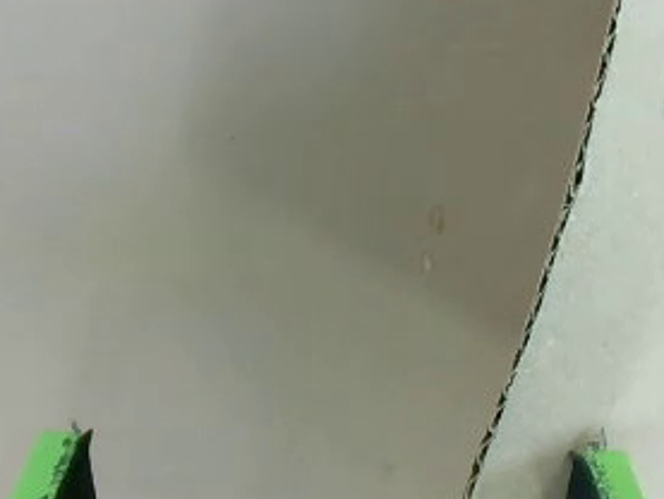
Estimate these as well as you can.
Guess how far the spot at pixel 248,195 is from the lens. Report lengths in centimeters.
27.5 cm
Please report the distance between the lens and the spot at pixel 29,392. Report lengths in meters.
0.279 m
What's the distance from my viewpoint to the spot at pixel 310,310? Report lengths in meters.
0.287 m
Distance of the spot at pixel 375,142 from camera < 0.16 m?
no
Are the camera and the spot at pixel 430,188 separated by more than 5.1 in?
yes
